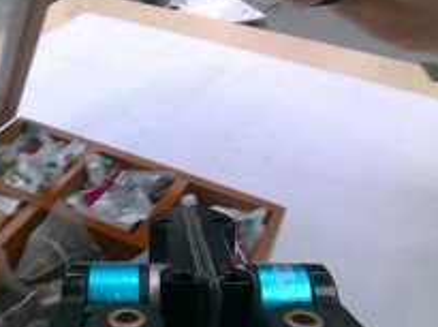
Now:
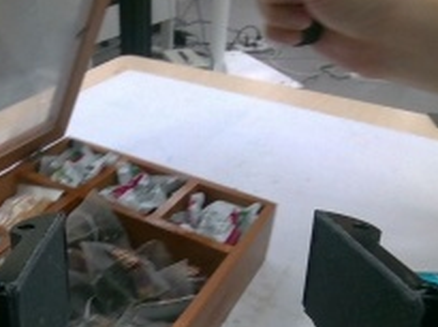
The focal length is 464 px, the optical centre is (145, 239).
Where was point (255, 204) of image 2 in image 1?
[260, 209]
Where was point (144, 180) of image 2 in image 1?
[121, 178]
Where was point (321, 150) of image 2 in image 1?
[314, 116]
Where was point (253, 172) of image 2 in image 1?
[241, 147]
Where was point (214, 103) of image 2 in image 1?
[188, 56]
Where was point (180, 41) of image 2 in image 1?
out of view
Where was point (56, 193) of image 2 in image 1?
[12, 203]
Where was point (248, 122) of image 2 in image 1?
[230, 81]
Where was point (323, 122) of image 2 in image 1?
[313, 79]
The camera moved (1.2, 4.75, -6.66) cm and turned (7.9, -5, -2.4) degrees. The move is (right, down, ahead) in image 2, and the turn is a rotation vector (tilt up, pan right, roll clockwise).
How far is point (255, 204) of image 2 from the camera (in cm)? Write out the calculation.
Match in image 1: (260, 209)
Lens distortion: small
With the camera's turn undone = (260, 209) rotated by (-7.9, 5, 2.4) degrees = (304, 279)
Parallax in y = 279 - 204 = 75 px
Pixels from centre = 279 - 239 = 40 px
Depth = (focal length * move down - pixels from centre * move ahead) / parallax = (464 * 4.75 - 40 * (-6.66)) / 75 = (2204 - (-266.4)) / 75 = 2470.4 / 75 = 32.9 cm
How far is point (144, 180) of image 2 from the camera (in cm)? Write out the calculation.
Match in image 1: (121, 178)
Lens distortion: small
With the camera's turn undone = (121, 178) rotated by (-7.9, 5, 2.4) degrees = (163, 242)
Parallax in y = 242 - 180 = 62 px
Pixels from centre = 242 - 239 = 3 px
Depth = (focal length * move down - pixels from centre * move ahead) / parallax = (464 * 4.75 - 3 * (-6.66)) / 62 = (2204 - (-19.98)) / 62 = 2223.98 / 62 = 35.9 cm
